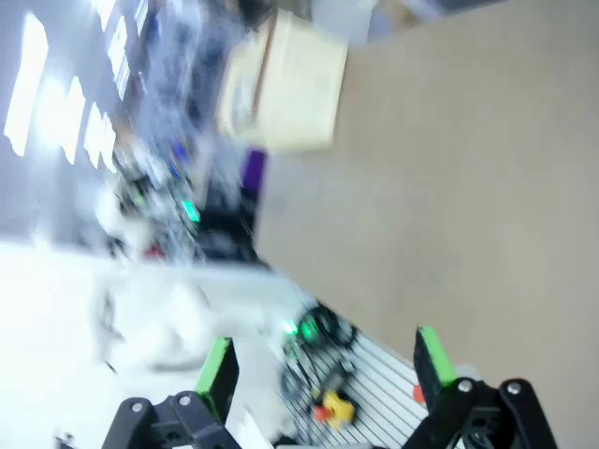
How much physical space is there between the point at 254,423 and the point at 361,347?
53.7 centimetres

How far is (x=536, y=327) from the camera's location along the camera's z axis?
0.331m

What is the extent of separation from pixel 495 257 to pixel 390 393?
0.442 m

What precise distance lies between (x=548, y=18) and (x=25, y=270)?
212.9cm

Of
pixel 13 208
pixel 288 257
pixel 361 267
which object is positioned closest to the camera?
pixel 361 267

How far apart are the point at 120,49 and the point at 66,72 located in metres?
1.791

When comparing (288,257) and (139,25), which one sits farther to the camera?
(139,25)

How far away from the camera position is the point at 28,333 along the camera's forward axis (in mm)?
1332

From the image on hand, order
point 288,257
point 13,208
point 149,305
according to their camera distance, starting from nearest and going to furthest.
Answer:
point 288,257 < point 149,305 < point 13,208

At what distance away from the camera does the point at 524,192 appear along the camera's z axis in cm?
37.0

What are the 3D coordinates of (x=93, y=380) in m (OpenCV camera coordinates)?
(-1.111, 0.811, 1.466)

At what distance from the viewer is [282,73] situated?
69.2cm

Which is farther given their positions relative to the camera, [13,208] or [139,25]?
[139,25]

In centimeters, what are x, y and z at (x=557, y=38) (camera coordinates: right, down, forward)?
(35.2, -26.1, 30.9)

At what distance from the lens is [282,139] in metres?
0.831

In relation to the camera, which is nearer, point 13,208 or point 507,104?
point 507,104

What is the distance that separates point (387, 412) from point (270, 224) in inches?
25.38

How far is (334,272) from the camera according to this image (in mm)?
734

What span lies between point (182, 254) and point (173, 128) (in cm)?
313.4

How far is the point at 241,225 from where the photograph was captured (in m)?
3.219

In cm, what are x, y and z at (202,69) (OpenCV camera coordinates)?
(-158.8, -264.2, 500.8)

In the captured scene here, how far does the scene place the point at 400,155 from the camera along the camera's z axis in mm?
586

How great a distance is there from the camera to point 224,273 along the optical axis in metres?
2.119
